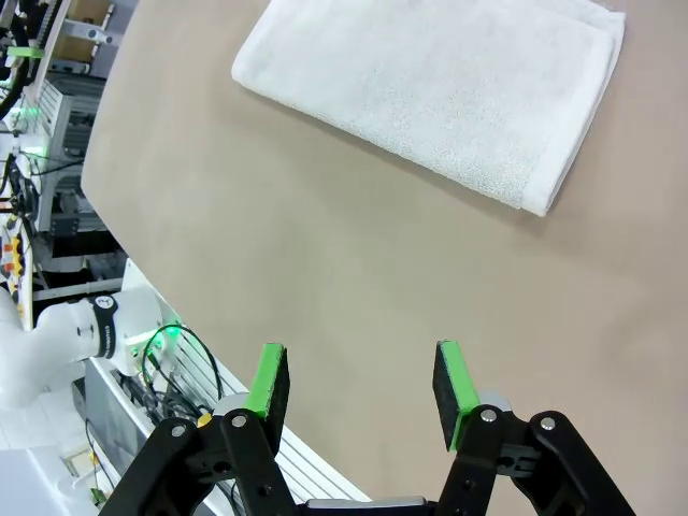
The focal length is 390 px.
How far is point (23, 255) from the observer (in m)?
1.309

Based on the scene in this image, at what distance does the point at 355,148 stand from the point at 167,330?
568mm

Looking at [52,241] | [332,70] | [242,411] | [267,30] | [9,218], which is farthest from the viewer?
[52,241]

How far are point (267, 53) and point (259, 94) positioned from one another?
0.155 ft

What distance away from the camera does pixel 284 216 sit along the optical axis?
37.4 centimetres

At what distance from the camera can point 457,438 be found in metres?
0.105

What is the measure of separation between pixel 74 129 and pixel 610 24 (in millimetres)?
1841

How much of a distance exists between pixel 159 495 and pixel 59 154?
168.1 cm

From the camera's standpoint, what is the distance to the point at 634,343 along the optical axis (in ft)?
0.727

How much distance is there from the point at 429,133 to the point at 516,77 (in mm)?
84

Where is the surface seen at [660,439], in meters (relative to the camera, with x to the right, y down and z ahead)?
(0.245, 0.137, 0.206)

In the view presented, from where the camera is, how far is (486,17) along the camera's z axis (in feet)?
0.842

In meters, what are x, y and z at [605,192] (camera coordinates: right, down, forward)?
(0.184, -0.049, 0.228)

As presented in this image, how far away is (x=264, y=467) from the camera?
81mm

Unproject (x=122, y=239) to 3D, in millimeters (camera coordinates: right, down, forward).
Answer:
(-358, -38, 555)

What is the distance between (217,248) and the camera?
0.429 metres

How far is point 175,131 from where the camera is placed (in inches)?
18.24

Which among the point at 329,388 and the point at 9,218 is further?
the point at 9,218

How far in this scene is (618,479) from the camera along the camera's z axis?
0.224 m

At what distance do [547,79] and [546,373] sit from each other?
8.70 inches

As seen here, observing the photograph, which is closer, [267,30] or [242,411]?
[242,411]

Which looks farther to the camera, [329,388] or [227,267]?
[227,267]

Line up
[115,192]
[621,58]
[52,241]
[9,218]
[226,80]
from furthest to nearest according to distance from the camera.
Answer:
[52,241] → [9,218] → [115,192] → [226,80] → [621,58]
